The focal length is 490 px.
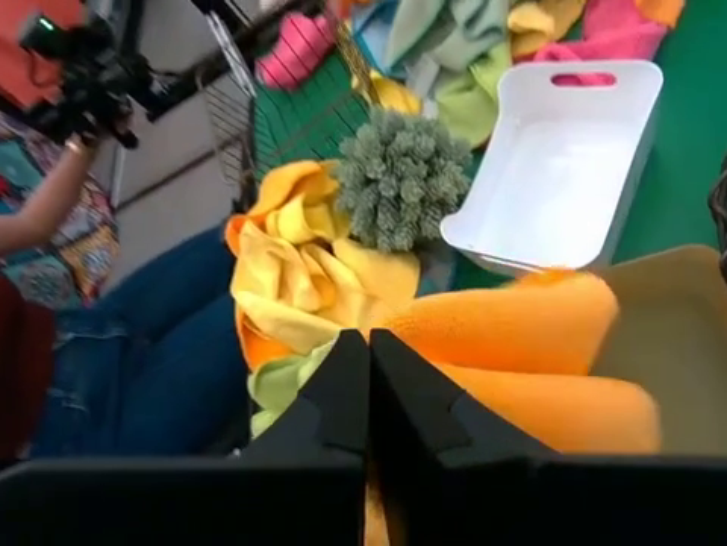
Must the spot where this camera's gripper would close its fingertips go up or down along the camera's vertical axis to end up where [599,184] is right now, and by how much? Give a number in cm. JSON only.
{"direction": "up", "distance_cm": 9.5}

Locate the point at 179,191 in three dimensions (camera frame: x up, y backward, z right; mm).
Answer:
(434, -2549, -988)

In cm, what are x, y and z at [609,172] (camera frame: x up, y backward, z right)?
(8.7, -44.2, 21.2)

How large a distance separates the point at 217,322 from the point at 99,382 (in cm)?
22.6

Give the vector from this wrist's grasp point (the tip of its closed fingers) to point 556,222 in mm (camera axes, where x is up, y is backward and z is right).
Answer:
(63, -335, 167)

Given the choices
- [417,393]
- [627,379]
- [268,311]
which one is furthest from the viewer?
[268,311]

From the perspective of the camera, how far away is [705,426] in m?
0.373

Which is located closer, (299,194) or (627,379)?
(627,379)

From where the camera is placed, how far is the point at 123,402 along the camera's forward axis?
815mm

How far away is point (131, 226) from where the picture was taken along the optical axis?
8.810ft

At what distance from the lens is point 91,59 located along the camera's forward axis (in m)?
0.895

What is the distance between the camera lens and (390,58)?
2.102 ft

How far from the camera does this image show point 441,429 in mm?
64

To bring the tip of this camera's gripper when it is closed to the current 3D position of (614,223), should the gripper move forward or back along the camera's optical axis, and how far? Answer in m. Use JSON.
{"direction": "forward", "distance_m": 0.292}

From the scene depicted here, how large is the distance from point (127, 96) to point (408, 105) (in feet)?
2.116

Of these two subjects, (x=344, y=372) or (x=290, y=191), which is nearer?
(x=344, y=372)

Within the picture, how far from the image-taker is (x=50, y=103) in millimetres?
883

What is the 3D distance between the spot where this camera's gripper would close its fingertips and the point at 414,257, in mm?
397

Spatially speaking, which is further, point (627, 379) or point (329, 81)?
point (329, 81)

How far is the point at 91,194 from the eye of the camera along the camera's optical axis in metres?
2.939

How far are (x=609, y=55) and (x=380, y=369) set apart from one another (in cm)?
53.7

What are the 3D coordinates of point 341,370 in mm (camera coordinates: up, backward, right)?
(-16, -81, -4)

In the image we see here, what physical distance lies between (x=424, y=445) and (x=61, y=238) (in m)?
3.063

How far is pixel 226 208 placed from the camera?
89.58 inches

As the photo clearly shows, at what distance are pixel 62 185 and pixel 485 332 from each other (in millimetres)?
1026

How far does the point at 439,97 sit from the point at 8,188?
2644 millimetres

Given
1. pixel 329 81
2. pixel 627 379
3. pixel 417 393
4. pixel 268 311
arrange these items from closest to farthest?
pixel 417 393, pixel 627 379, pixel 268 311, pixel 329 81
